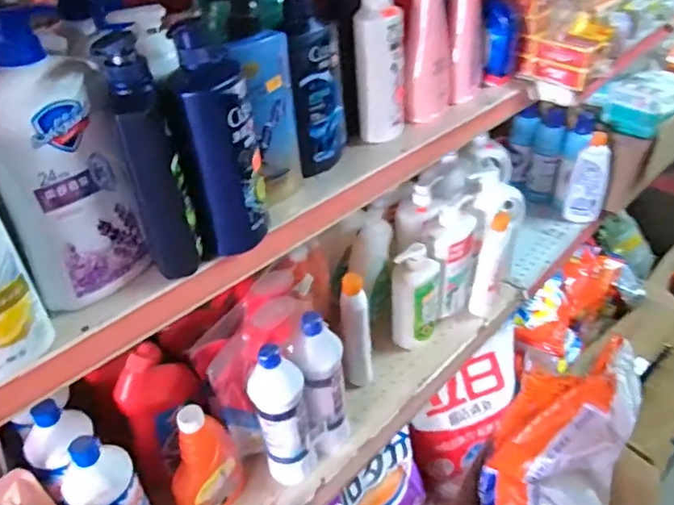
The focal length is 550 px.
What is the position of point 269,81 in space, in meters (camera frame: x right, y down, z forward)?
(-0.070, -0.180, 0.581)

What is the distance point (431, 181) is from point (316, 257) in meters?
0.28

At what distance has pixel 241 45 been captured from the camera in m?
0.55

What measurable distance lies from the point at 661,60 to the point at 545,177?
385 mm

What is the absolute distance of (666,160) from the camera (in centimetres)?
138.3

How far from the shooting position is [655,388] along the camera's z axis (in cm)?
126.5

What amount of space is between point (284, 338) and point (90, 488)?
0.28 metres

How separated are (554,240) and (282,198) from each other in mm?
836

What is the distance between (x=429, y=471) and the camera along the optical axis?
119.0 centimetres

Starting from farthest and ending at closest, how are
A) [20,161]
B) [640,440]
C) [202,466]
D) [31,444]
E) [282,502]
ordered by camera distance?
[640,440]
[282,502]
[202,466]
[31,444]
[20,161]

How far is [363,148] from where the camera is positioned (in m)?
0.77

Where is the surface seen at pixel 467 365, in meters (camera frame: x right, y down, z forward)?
(0.292, 0.251, 1.225)

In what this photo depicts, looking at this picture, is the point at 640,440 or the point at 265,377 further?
the point at 640,440

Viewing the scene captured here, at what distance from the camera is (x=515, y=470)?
1.03 m

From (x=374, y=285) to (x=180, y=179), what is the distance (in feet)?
1.90

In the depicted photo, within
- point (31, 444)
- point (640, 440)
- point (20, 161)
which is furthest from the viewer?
point (640, 440)

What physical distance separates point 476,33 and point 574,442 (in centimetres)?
70.5

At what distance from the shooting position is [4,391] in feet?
1.56

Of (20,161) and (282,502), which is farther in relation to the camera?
(282,502)

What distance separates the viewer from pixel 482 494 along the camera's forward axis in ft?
3.53

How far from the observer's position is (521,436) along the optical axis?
1008 millimetres

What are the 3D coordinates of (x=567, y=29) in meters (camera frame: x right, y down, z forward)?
(0.391, -0.378, 0.914)

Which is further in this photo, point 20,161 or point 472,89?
point 472,89
